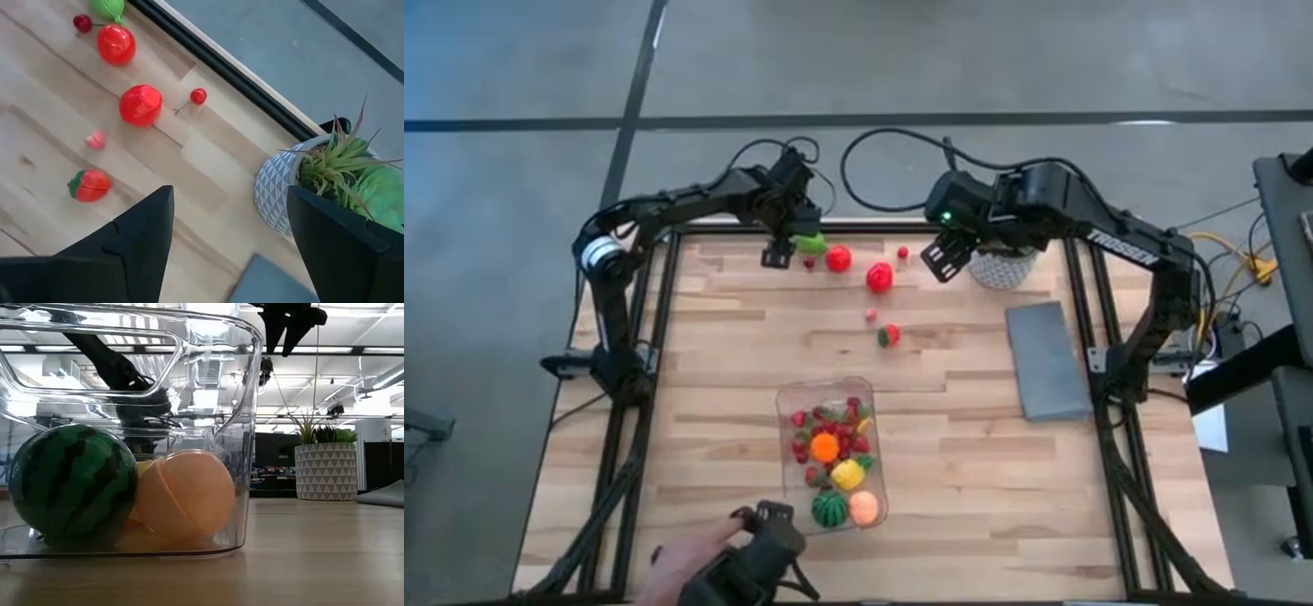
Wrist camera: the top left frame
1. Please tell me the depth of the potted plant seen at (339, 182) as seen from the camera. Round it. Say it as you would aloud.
twenty-six centimetres
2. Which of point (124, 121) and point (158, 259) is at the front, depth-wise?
point (158, 259)
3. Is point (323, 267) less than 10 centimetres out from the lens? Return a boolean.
true
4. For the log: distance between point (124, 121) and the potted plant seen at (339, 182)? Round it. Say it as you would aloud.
twenty-nine centimetres
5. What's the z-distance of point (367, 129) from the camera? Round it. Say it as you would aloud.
one hundred forty-four centimetres
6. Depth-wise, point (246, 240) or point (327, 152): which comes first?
point (327, 152)
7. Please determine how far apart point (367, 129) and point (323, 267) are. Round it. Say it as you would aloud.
one hundred sixty-one centimetres
